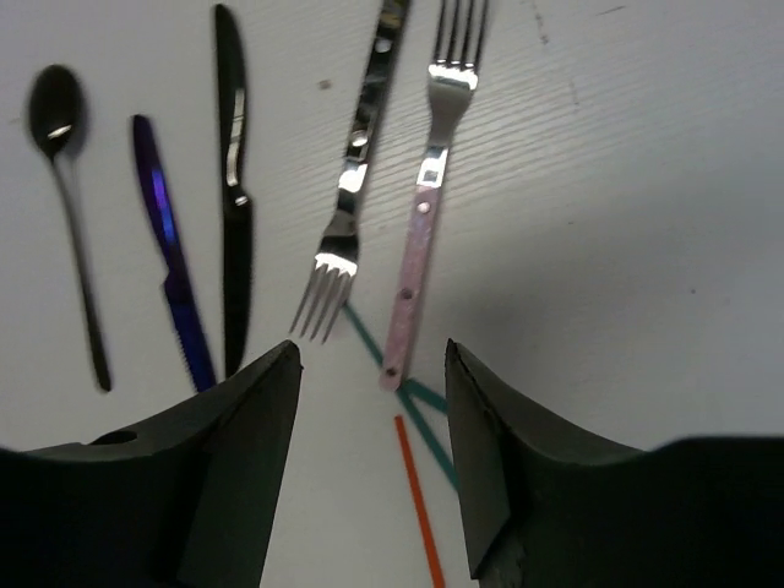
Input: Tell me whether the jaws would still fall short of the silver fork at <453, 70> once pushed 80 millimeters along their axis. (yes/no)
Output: yes
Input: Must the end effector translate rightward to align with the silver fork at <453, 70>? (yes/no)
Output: yes
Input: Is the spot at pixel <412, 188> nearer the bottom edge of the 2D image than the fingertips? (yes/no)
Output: no
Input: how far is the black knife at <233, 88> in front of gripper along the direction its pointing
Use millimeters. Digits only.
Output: 175
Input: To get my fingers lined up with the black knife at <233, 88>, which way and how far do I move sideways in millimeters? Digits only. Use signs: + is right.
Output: -83
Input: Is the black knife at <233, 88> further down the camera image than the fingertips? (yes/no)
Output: no
